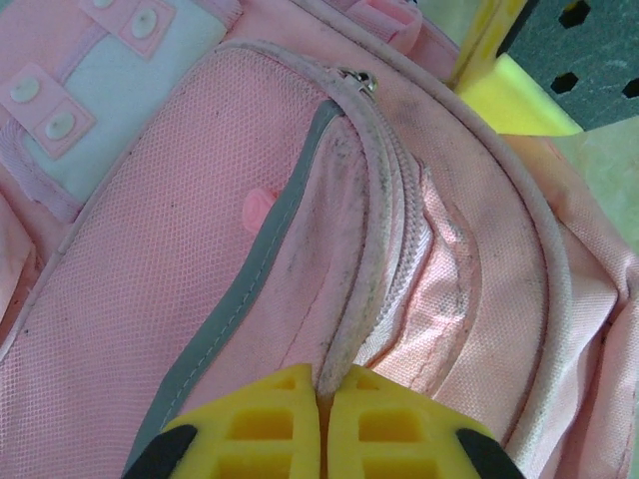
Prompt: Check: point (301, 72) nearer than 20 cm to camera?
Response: yes

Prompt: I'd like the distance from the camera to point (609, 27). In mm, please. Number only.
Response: 91

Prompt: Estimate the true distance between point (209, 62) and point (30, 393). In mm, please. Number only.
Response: 150

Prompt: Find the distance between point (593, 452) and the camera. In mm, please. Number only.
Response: 122

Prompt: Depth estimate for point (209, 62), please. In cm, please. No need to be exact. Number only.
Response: 15

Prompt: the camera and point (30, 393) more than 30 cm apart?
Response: no

